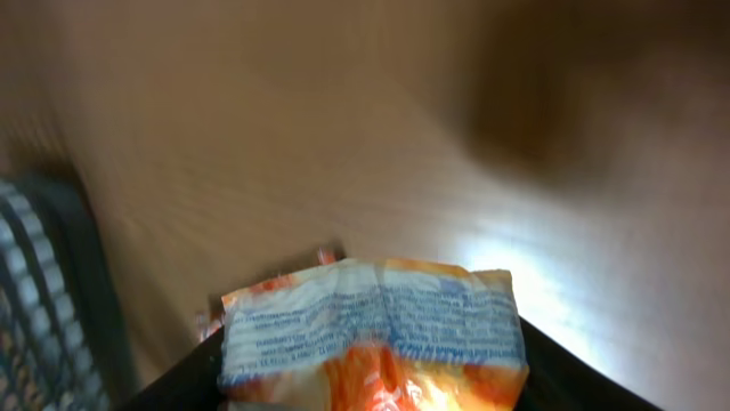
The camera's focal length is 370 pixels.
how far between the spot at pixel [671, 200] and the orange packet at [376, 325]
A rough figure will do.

about 0.12 meters

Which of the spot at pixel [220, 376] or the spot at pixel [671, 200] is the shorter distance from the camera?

the spot at pixel [220, 376]

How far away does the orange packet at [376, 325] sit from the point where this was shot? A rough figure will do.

about 0.07 meters

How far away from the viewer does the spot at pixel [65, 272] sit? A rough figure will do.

about 0.38 meters

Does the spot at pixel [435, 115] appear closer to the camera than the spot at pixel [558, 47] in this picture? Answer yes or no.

no

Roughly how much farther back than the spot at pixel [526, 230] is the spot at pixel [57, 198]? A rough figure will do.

about 0.24 meters

